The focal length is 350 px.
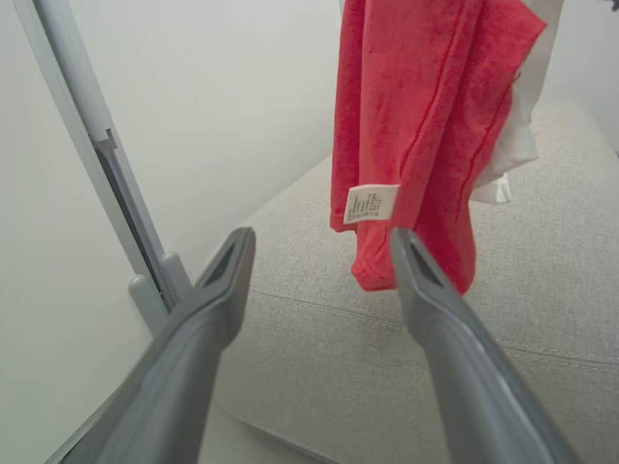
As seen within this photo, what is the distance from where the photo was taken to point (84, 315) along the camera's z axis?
23.90 inches

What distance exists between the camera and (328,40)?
1211 millimetres

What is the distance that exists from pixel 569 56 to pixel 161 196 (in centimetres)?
129.7

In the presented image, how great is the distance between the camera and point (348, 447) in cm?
40.6

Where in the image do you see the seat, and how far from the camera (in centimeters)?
(556, 311), 27.6 centimeters

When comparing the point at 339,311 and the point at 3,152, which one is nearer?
the point at 339,311

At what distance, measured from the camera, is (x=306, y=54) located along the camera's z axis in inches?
43.58

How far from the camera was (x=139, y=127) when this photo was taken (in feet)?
2.142

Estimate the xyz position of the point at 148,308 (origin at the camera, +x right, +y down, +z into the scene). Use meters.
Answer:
(-0.310, 0.147, 0.709)

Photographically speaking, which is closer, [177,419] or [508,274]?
[177,419]

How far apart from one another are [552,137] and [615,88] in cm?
82.7

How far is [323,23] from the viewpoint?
3.843 ft

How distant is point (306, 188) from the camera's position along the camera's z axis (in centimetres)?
58.4

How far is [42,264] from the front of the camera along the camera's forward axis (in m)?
0.543

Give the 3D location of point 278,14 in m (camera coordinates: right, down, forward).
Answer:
(-0.087, -0.613, 0.960)

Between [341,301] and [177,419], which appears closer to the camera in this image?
[177,419]

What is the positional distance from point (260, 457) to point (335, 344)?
1.197ft

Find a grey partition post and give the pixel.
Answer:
(88, 130)

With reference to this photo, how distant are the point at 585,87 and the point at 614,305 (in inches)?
46.68
